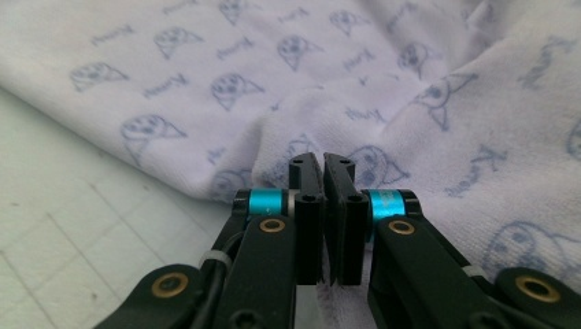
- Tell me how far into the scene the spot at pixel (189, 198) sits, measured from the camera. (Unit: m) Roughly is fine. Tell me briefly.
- Its depth is about 0.14 meters.
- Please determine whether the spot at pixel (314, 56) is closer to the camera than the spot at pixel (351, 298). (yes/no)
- no
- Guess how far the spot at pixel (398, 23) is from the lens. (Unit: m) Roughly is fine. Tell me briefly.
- That's 0.21 meters.
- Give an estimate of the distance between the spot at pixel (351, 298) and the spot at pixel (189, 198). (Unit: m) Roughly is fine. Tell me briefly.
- Close to 0.08 meters.
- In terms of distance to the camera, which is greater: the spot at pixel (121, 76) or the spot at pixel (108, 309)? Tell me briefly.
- It would be the spot at pixel (121, 76).
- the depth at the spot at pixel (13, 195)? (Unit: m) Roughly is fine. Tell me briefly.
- The depth is 0.13 meters.
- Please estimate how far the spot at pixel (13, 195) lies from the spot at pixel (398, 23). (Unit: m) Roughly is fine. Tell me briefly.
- That's roughly 0.25 meters.
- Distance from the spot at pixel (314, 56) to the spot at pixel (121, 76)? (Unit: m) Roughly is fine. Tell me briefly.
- Roughly 0.12 meters in a straight line.
